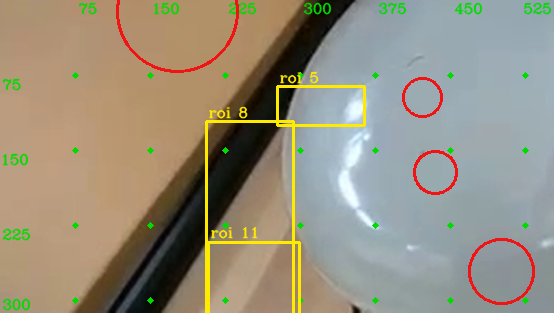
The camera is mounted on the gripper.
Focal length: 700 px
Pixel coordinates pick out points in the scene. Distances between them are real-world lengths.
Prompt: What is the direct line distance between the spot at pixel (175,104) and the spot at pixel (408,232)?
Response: 49.7 cm

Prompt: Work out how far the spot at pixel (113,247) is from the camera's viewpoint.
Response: 46.0 cm

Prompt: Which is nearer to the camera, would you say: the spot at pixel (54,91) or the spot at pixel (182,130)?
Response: the spot at pixel (182,130)

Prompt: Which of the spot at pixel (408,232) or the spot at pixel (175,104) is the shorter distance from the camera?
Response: the spot at pixel (408,232)

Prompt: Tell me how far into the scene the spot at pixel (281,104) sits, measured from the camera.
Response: 48.5 cm

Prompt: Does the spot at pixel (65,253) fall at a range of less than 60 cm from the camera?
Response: yes

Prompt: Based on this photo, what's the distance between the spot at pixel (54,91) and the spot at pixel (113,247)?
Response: 31.9 cm

